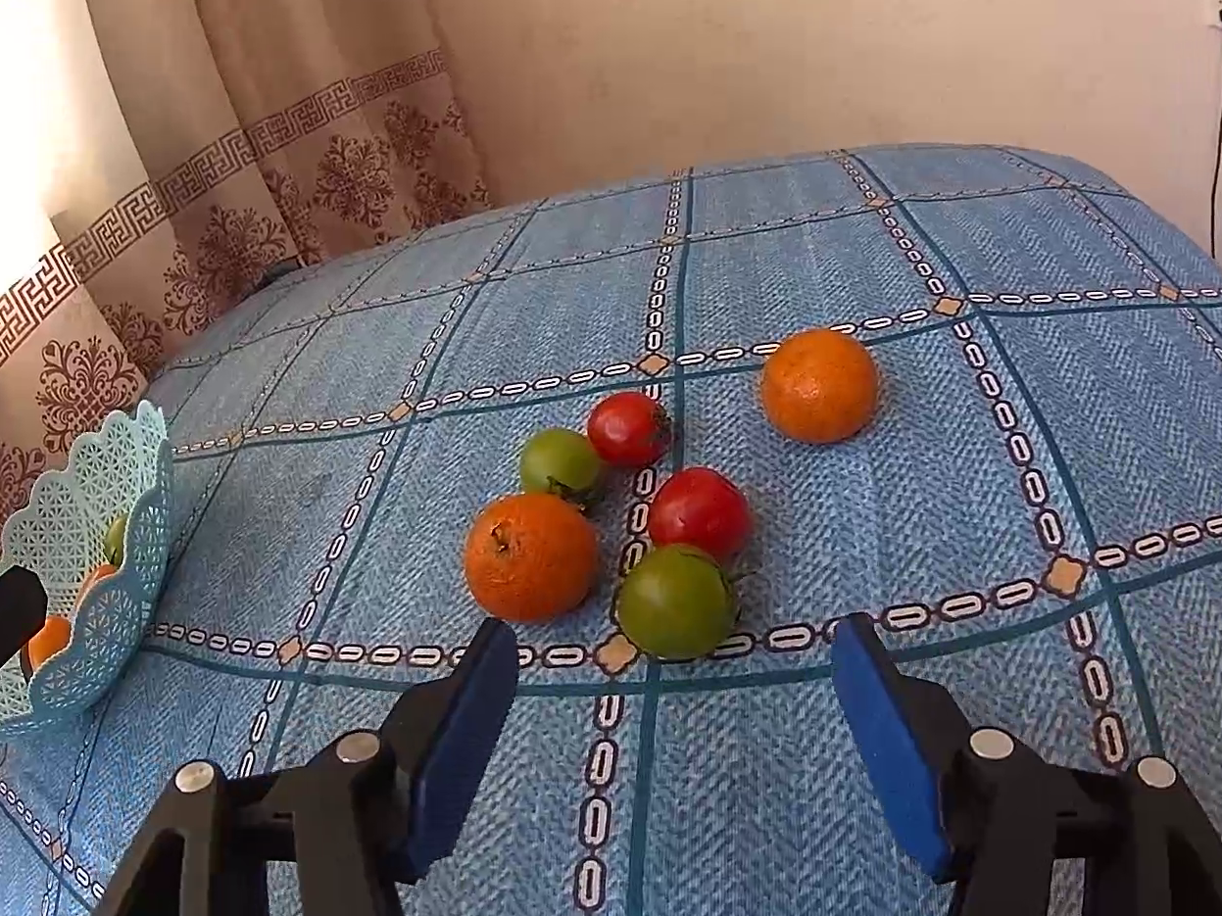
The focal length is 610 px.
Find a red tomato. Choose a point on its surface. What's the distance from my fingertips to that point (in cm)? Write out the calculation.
Where the fingertips would meet: pixel (680, 636), depth ~ 12.9 cm
Red tomato: pixel (701, 512), depth ~ 16.2 cm
Forward = object depth - fingertip depth = 16.2 - 12.9 = 3.3 cm
Right of the fingertips ~ 0.6 cm
Down from the fingertips ~ -2.5 cm
Distance = sqrt(forward**2 + right**2 + down**2) = sqrt(3.3**2 + 0.6**2 + (-2.5)**2) = 4.2 cm
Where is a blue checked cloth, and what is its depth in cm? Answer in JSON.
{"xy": [779, 804], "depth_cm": 12.2}
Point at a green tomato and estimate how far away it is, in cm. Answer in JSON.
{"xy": [676, 601], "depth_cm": 14.2}
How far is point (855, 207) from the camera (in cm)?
32.1
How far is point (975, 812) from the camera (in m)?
0.06
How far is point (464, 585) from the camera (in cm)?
18.8
